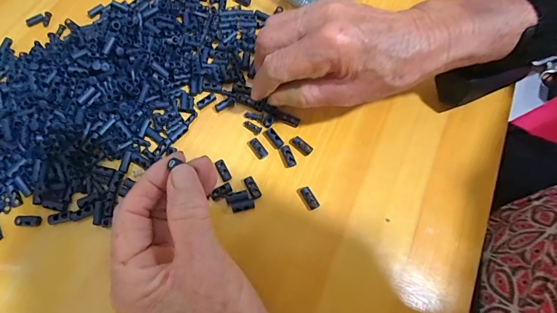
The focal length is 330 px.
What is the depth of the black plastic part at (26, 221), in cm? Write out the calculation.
Edge pixels: (13, 221), (42, 221)
Real size: about 2.3 cm
Apparent size = 42 - 13 = 29 px
Depth = focal length * real size / apparent size = 330 * 2.3 / 29 = 26.2 cm
